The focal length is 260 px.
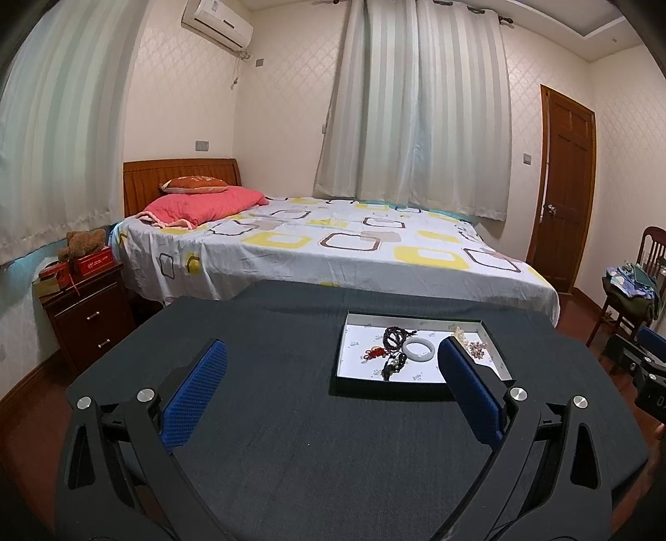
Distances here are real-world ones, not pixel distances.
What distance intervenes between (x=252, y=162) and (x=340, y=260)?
1.906 metres

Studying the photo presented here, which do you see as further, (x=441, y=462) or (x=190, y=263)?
(x=190, y=263)

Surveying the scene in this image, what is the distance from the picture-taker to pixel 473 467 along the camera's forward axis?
23.2 cm

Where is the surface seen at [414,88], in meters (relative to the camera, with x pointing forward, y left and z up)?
(1.629, -0.656, 1.465)

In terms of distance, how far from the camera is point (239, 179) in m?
2.299

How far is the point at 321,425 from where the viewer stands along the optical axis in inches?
12.70

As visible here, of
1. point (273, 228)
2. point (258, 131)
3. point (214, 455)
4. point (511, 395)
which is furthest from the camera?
point (258, 131)

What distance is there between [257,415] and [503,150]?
237.8cm

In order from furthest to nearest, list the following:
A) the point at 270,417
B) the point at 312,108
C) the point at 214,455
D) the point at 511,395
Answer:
the point at 312,108 > the point at 270,417 > the point at 214,455 > the point at 511,395

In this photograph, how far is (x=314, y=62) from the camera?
70.75 inches

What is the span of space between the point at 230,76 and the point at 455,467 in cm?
287.3

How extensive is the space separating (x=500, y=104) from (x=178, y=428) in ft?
8.340

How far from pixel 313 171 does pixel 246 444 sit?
7.165ft

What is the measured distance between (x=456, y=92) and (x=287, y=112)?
1.509 metres

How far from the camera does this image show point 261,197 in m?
1.767

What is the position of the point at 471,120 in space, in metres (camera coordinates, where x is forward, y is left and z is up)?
(1.624, -1.133, 1.221)

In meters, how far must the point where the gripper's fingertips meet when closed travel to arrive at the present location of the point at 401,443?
0.280

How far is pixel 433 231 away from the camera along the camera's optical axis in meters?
1.298

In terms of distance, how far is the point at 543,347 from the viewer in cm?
47.1

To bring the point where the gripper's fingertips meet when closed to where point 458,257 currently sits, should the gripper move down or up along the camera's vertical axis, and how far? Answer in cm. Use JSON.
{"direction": "up", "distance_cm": 7.4}

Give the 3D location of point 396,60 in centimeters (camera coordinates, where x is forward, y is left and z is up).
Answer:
(158.9, -53.7, 176.5)

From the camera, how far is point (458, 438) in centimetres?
28.5

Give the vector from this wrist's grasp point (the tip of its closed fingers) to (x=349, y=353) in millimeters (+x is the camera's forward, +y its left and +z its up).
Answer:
(349, -32, -130)

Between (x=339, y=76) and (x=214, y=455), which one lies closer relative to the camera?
(x=214, y=455)

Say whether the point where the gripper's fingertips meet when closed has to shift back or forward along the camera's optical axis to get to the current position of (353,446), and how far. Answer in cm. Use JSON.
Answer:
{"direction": "forward", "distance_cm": 15.8}

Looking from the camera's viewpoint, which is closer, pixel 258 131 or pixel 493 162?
pixel 493 162

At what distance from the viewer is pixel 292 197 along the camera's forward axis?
227.5 cm
